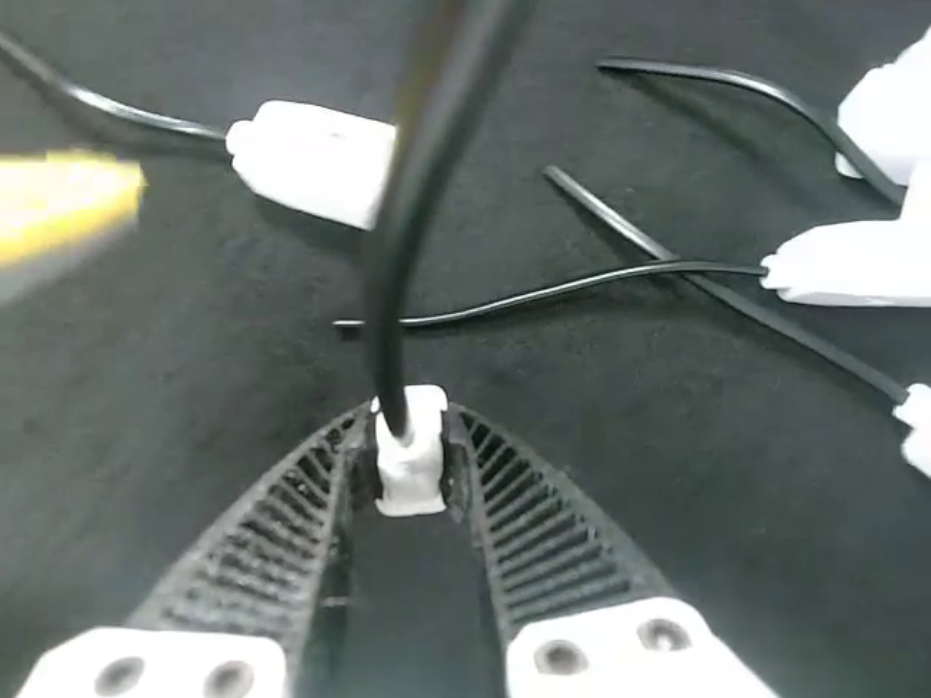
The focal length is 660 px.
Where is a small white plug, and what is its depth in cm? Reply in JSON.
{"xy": [408, 466], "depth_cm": 12.0}
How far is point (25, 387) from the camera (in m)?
0.214
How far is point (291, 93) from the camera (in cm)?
23.8
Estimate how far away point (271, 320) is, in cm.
21.4
